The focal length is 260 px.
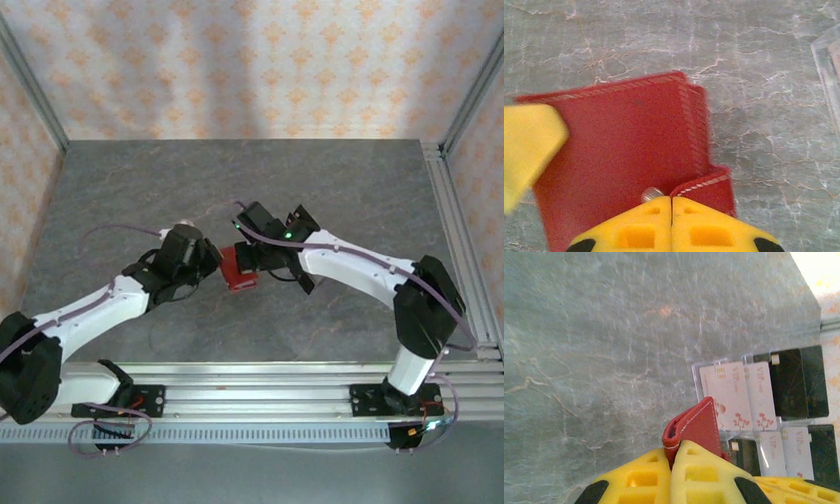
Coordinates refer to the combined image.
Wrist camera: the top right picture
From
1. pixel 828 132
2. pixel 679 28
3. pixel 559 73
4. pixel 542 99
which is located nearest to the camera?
pixel 542 99

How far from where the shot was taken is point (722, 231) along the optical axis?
0.236ft

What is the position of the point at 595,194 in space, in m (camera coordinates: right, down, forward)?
(-0.033, 0.030, 0.115)

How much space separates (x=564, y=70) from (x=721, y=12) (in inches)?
5.86

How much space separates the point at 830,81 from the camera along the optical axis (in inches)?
7.10

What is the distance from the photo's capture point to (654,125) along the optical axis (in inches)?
4.53

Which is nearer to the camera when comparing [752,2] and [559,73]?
[752,2]

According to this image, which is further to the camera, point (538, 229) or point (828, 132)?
point (538, 229)

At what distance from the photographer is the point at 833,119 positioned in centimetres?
18.1

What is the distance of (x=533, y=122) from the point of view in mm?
97

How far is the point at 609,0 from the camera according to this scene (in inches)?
8.78

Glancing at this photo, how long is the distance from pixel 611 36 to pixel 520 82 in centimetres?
10.3

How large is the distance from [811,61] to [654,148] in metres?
0.140

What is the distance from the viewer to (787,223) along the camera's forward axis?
0.624 feet

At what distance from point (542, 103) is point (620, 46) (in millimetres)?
130

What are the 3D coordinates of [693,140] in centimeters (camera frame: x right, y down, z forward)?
(1.0, 0.6, 11.7)

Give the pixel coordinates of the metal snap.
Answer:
(650, 194)

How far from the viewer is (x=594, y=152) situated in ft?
0.373
